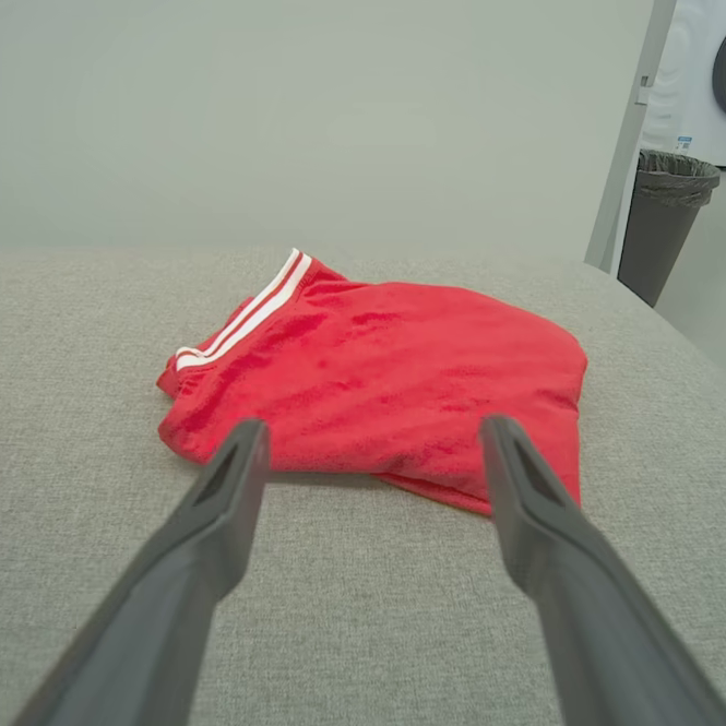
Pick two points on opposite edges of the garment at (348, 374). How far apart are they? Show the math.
Physical span ≈ 19.8 cm
Opposite edges: (196, 347), (576, 415)
Span in the image = sqrt((576 - 196)^2 + (415 - 347)^2) = 386 px
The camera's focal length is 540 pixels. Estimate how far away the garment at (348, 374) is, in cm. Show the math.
Depth = focal length * physical span / span in the image = 540 * 19.8 / 386 = 27.7 cm
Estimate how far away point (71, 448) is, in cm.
25.3
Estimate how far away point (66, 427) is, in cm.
26.3
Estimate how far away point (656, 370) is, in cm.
35.1
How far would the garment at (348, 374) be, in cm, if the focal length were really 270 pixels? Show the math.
Depth = focal length * physical span / span in the image = 270 * 19.8 / 386 = 13.8 cm
